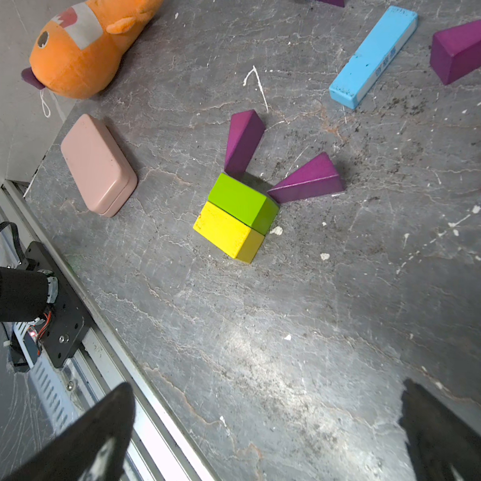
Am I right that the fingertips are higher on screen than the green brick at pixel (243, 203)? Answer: No.
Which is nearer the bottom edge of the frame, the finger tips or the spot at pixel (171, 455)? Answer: The spot at pixel (171, 455).
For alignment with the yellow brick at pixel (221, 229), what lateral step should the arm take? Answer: Left by 50 millimeters.
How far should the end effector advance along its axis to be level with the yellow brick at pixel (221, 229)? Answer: 164 millimeters.
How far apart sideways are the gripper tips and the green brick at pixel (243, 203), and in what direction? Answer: Left by 30 millimeters.
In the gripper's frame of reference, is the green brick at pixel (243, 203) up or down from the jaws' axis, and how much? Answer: Up by 7 millimeters.
